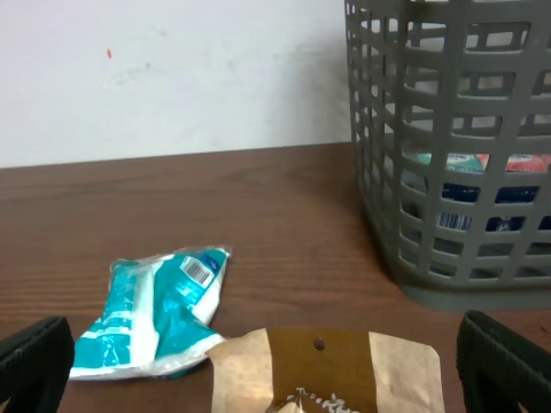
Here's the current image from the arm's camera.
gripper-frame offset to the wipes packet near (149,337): 7 centimeters to the left, 12 centimeters down and 12 centimeters forward
